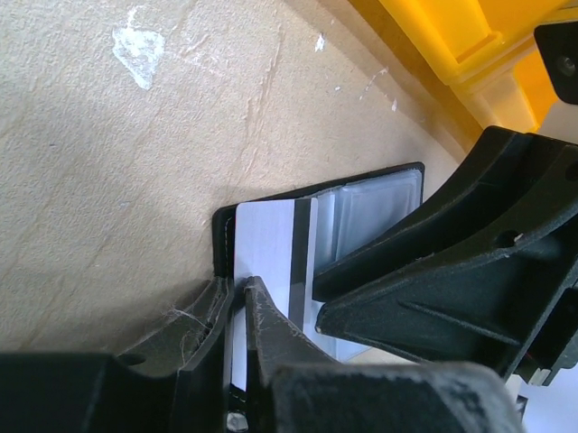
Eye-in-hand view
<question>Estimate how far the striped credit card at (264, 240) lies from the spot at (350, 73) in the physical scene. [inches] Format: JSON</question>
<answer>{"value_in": 3.7}</answer>
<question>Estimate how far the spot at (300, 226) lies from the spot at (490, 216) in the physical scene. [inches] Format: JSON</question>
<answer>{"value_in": 3.6}</answer>
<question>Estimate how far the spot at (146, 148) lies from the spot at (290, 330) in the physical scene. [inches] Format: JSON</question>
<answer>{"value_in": 2.9}</answer>
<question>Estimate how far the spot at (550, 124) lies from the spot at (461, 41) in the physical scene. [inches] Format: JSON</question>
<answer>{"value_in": 2.4}</answer>
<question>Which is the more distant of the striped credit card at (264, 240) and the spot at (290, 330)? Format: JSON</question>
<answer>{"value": "striped credit card at (264, 240)"}</answer>
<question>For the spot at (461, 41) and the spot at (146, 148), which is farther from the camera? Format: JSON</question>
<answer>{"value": "spot at (461, 41)"}</answer>
